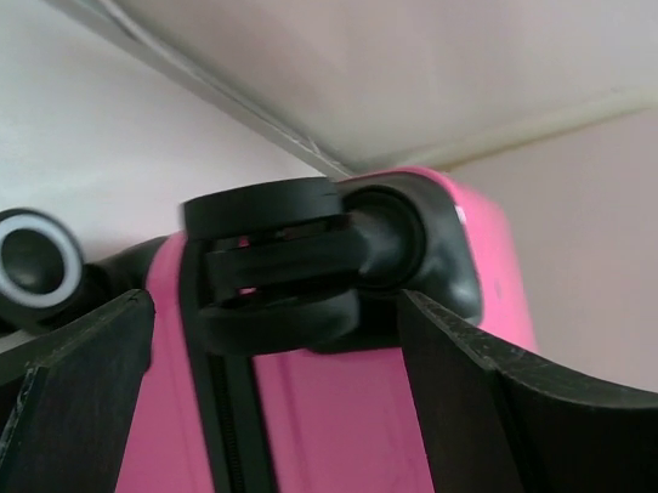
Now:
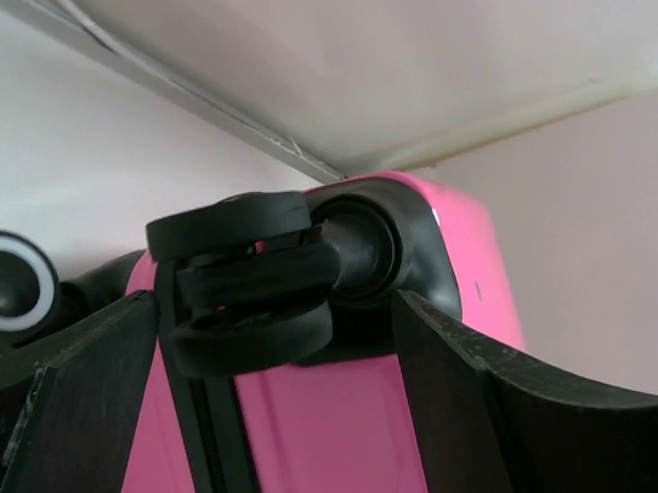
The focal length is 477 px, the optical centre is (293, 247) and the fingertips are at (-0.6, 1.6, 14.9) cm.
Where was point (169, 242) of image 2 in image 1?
[202, 221]
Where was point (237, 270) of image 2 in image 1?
[267, 252]
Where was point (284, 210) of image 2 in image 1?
[315, 196]
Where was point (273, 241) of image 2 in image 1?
[302, 226]
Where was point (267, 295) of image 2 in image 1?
[296, 278]
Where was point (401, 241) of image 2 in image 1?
[426, 234]
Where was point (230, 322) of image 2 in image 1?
[259, 303]
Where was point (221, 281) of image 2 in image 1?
[252, 262]
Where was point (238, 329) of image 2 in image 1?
[269, 309]
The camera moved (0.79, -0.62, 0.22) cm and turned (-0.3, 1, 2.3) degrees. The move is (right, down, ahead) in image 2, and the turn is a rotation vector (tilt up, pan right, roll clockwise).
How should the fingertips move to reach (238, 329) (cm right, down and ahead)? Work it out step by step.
Same point in image 1: (269, 309)
Lens distortion: small
Without the rotation = (269, 309) rotated by (0.3, -1, -2.3) degrees = (263, 308)
Disparity in x = 263 − 238 = 25 px
Pixels from centre = 263 − 293 = -30 px
Depth = (focal length × move right − pixels from centre × move ahead) ÷ disparity = (477 × 0.79 − (-30) × 0.22) ÷ 25 = (376.83 − (-6.6)) ÷ 25 = 383.43 ÷ 25 = 15.3 cm
Right of the camera = (x − centre x) × depth ÷ focal length = (238 − 293) × 15.3 ÷ 477 = -1.8 cm
Down from the camera = (y − centre y) × depth ÷ focal length = (329 − 247) × 15.3 ÷ 477 = 2.6 cm
Offset = (right, down, depth) − fingertips = (-1.8, 2.6, 15.3) − (-0.6, 1.6, 14.9) = (-1.2, 1.0, 0.4) cm
Between the fingers? maybe
